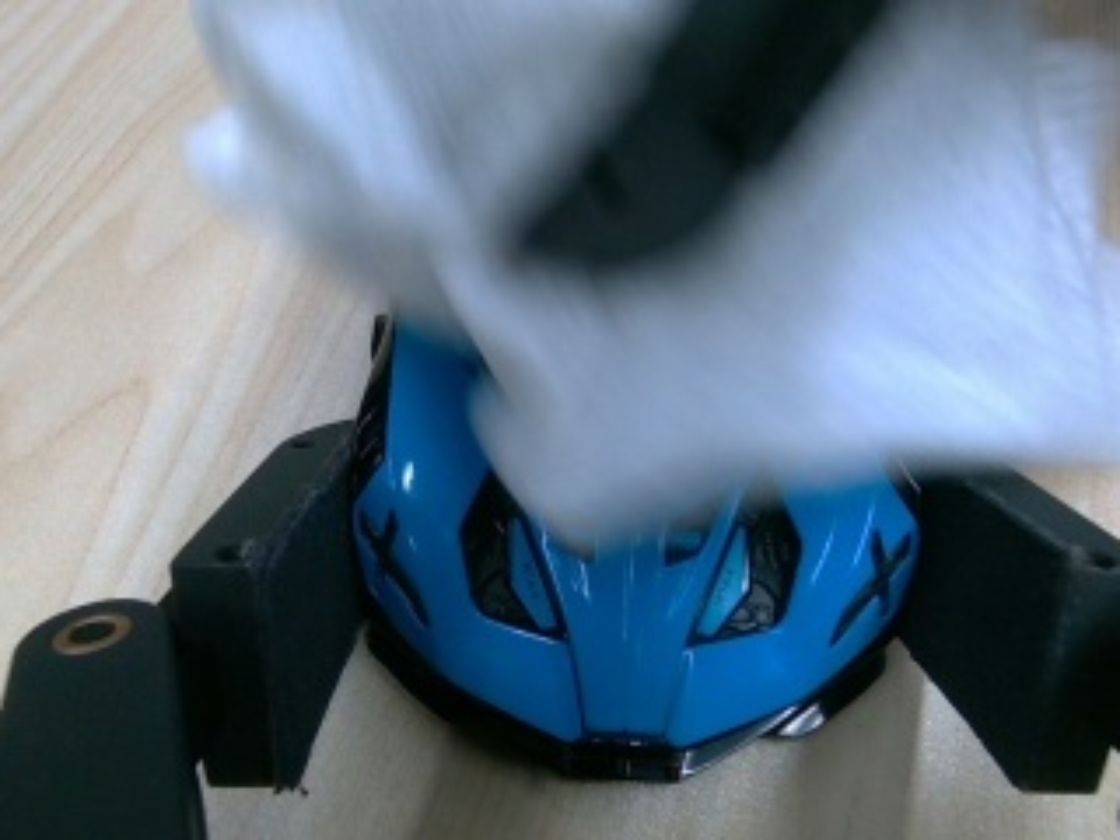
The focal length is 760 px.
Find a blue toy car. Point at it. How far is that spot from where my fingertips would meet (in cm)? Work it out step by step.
Where the fingertips would meet: at (618, 470), depth: about 11.4 cm
Blue toy car: at (652, 649), depth: about 7.6 cm
Ahead = object depth - fingertip depth = 7.6 - 11.4 = -3.8 cm
Right of the fingertips: about 0.0 cm
Down from the fingertips: about 1.5 cm
Total distance = sqrt(ahead^2 + right^2 + down^2) = sqrt((-3.8)^2 + 0.0^2 + 1.5^2) = 4.1 cm
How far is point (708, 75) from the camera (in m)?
0.055
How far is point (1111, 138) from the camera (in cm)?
13.7
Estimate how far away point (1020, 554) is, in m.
0.067
